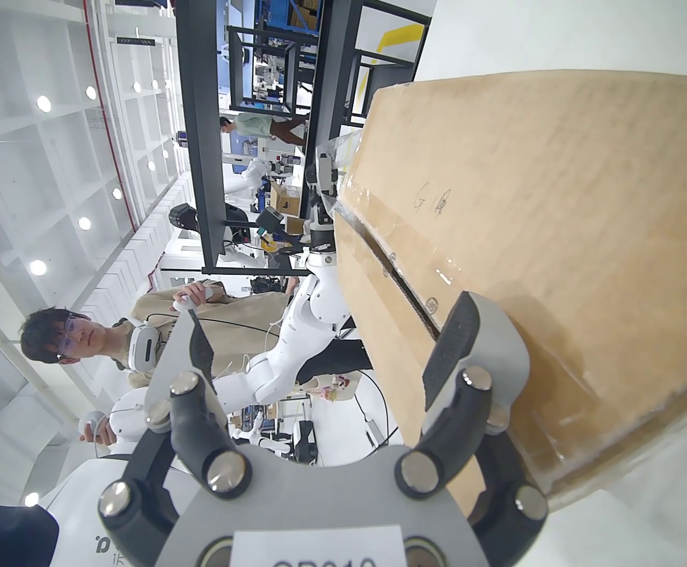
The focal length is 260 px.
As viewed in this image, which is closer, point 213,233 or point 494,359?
point 494,359

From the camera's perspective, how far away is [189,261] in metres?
5.275

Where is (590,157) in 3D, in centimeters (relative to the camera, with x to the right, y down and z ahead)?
(8.3, -4.1, 7.7)

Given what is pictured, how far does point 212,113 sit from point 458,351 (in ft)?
3.047

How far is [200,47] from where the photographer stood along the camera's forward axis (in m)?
0.561

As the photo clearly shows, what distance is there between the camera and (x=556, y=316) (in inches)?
3.28

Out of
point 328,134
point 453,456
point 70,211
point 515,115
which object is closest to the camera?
point 453,456

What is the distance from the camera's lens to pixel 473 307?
9.0 cm

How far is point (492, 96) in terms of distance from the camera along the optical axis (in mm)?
115

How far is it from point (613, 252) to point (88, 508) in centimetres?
61.2

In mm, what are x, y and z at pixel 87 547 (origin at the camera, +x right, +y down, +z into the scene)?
(-330, 349, 301)

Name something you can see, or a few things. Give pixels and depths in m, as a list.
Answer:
- box [538,205]: 0.093 m

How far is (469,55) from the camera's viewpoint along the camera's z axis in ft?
1.100

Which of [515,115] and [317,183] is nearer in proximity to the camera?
[515,115]

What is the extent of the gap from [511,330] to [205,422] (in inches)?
3.73

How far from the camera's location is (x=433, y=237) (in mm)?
145

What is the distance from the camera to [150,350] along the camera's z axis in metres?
0.909

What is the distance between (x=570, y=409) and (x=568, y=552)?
0.298 meters
